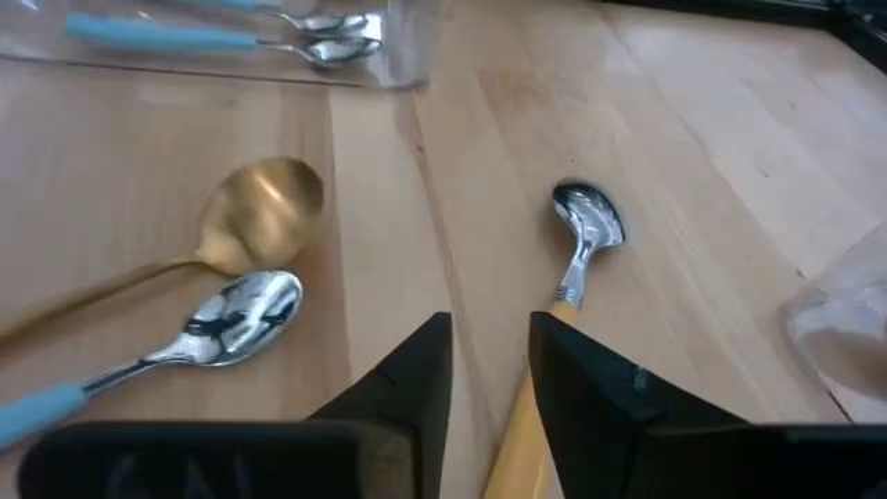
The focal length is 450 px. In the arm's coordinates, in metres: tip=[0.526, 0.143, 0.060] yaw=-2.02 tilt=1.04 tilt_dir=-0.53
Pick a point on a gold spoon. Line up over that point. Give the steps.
Gold spoon: at (259, 223)
Going straight down, the gripper lands at: (452, 409)
Offset right in the picture ≈ -0.075 m
Offset up in the picture ≈ 0.056 m
Picture right, in the arm's axes = (cos(yaw), sin(yaw)) = (cos(-2.02), sin(-2.02)) = (-0.434, -0.901)
Picture up, in the arm's axes = (-sin(yaw), cos(yaw)) = (0.901, -0.434)
Move = offset right × picture right + offset up × picture up = -0.075 × (-0.434, -0.901) + 0.056 × (0.901, -0.434) = (0.083, 0.043) m
New position = tip + move = (0.526, 0.143) + (0.083, 0.043) = (0.609, 0.186) m
Length of the move = √(0.083² + 0.043²) = 0.093 m
Lined up before the move (within 0.02 m)? 0.093 ≥ 0.02, so no
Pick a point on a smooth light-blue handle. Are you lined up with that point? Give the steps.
Smooth light-blue handle: at (136, 35)
Going straight down, the gripper lands at: (452, 409)
Offset right in the picture ≈ -0.167 m
Offset up in the picture ≈ 0.174 m
Picture right, in the arm's axes = (cos(yaw), sin(yaw)) = (cos(-2.02), sin(-2.02)) = (-0.434, -0.901)
Picture up, in the arm's axes = (-sin(yaw), cos(yaw)) = (0.901, -0.434)
Move = offset right × picture right + offset up × picture up = -0.167 × (-0.434, -0.901) + 0.174 × (0.901, -0.434) = (0.229, 0.075) m
New position = tip + move = (0.526, 0.143) + (0.229, 0.075) = (0.755, 0.218) m
Length of the move = √(0.229² + 0.075²) = 0.241 m
Lined up (within 0.02 m)? 0.241 ≥ 0.02, so no
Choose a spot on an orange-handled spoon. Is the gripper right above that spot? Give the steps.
Orange-handled spoon: at (584, 207)
Going straight down, the gripper lands at: (452, 409)
Offset right in the picture ≈ 0.064 m
Offset up in the picture ≈ 0.100 m
Picture right, in the arm's axes = (cos(yaw), sin(yaw)) = (cos(-2.02), sin(-2.02)) = (-0.434, -0.901)
Picture up, in the arm's axes = (-sin(yaw), cos(yaw)) = (0.901, -0.434)
Move = offset right × picture right + offset up × picture up = 0.064 × (-0.434, -0.901) + 0.100 × (0.901, -0.434) = (0.062, -0.101) m
New position = tip + move = (0.526, 0.143) + (0.062, -0.101) = (0.588, 0.042) m
Length of the move = √(0.062² + (-0.101)²) = 0.119 m
Lined up (within 0.02 m)? 0.119 ≥ 0.02, so no
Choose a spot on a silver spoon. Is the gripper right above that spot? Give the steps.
Silver spoon: at (241, 318)
Going straight down, the gripper lands at: (452, 409)
Offset right in the picture ≈ -0.074 m
Offset up in the picture ≈ 0.023 m
Picture right, in the arm's axes = (cos(yaw), sin(yaw)) = (cos(-2.02), sin(-2.02)) = (-0.434, -0.901)
Picture up, in the arm's axes = (-sin(yaw), cos(yaw)) = (0.901, -0.434)
Move = offset right × picture right + offset up × picture up = -0.074 × (-0.434, -0.901) + 0.023 × (0.901, -0.434) = (0.053, 0.057) m
New position = tip + move = (0.526, 0.143) + (0.053, 0.057) = (0.579, 0.200) m
Length of the move = √(0.053² + 0.057²) = 0.078 m
Lined up (within 0.02 m)? 0.078 ≥ 0.02, so no
